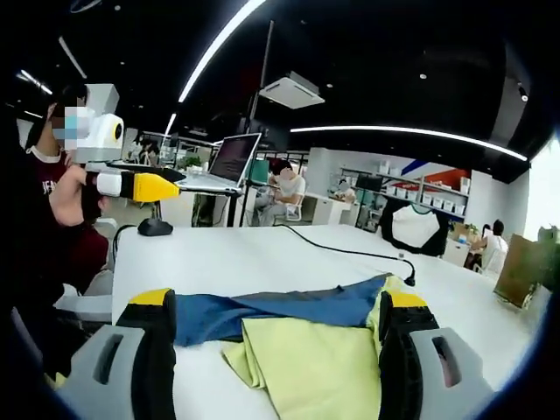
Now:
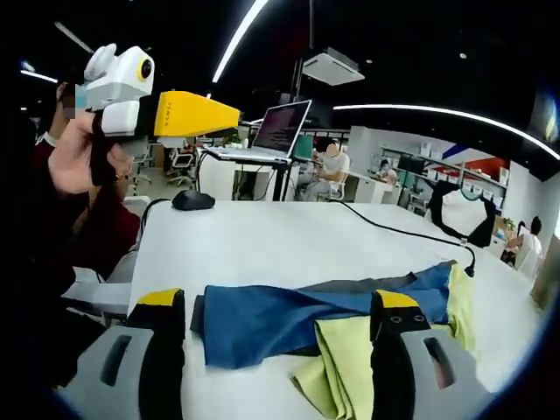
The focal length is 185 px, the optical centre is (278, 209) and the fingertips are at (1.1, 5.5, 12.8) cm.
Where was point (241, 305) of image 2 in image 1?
[188, 306]
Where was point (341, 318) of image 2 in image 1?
[262, 318]
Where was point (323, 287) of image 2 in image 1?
[254, 296]
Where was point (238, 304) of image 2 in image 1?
[186, 306]
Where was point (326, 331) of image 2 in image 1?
[248, 326]
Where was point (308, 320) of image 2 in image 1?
[236, 318]
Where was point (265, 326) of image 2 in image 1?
[204, 321]
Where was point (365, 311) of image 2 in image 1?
[287, 314]
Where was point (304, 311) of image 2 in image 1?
[234, 312]
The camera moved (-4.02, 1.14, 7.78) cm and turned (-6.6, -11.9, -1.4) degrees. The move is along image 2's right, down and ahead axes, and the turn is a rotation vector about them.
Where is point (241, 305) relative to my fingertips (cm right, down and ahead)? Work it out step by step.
Same point in image 1: (188, 306)
Lens distortion: too large to triangulate
Estimated depth: about 15.4 cm
Right of the camera: about -3.4 cm
Down from the camera: about 9.0 cm
Offset = (right, down, depth) - fingertips = (-3.4, 9.0, 15.4) - (1.1, 5.5, 12.8) = (-4.5, 3.5, 2.6) cm
Between the fingers? no
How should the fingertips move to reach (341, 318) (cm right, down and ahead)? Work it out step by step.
Same point in image 1: (262, 318)
Lens distortion: too large to triangulate
Estimated depth: about 15.1 cm
Right of the camera: about 6.2 cm
Down from the camera: about 10.7 cm
Offset = (right, down, depth) - fingertips = (6.2, 10.7, 15.1) - (1.1, 5.5, 12.8) = (5.1, 5.2, 2.3) cm
Between the fingers? no
